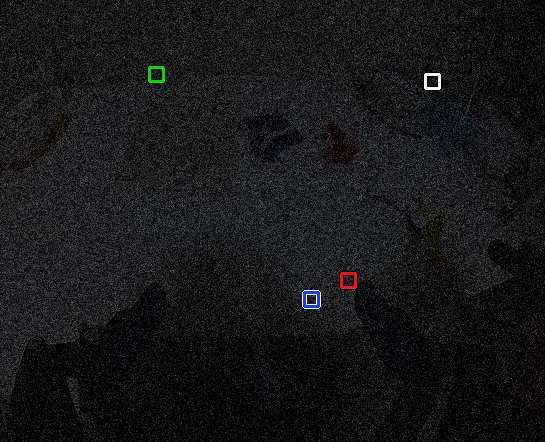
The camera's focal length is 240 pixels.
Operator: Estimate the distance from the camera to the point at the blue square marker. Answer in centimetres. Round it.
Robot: 23
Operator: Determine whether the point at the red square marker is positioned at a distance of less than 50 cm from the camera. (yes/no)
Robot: Yes
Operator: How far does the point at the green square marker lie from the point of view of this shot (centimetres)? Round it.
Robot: 44
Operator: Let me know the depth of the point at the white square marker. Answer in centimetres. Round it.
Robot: 44
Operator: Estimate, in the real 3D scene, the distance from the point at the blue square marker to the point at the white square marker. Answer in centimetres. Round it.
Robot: 63
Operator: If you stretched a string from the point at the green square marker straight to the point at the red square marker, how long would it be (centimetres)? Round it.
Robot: 59
